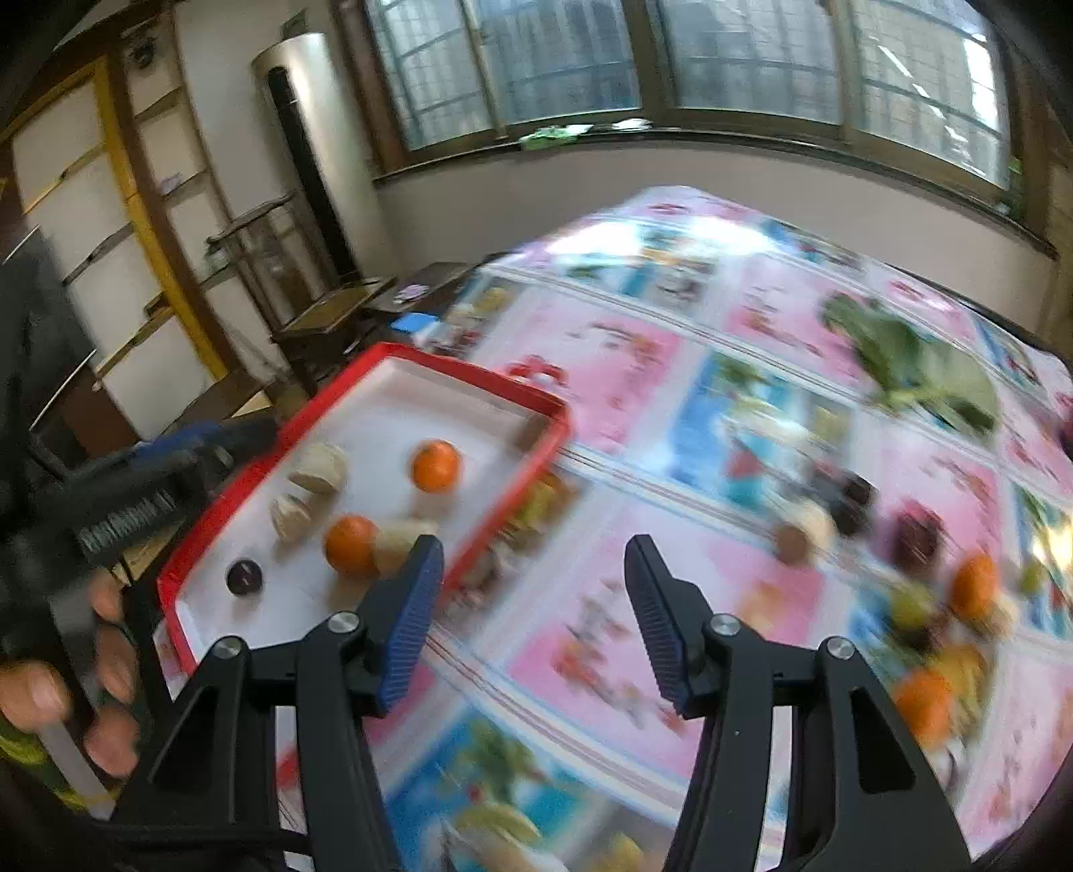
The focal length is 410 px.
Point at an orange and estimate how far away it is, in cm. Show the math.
Pixel: (437, 461)
Edge pixels: (436, 440), (436, 492)
Apparent span = 492 − 440 = 52 px
Physical span ≈ 3.2 cm
Depth = focal length × physical span / apparent span = 410 × 3.2 / 52 = 25.2 cm
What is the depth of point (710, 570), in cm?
19.2
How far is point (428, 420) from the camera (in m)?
0.307
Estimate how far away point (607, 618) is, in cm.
18.8
